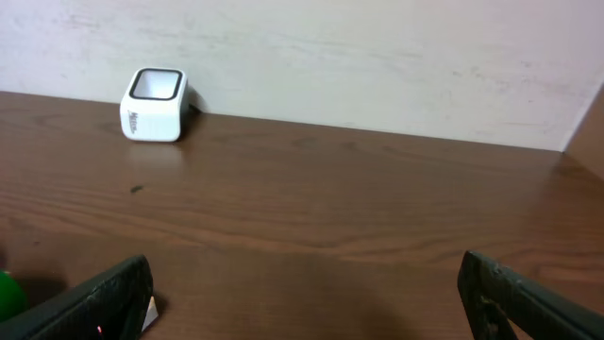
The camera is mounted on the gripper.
Prompt: what's the in-plane offset to the green-lidded jar located at (17, 298) from the tool tip's line
Use a full sentence.
Response: The planar move that aligns the end effector with the green-lidded jar located at (17, 298) is 198 millimetres to the left and 100 millimetres down.

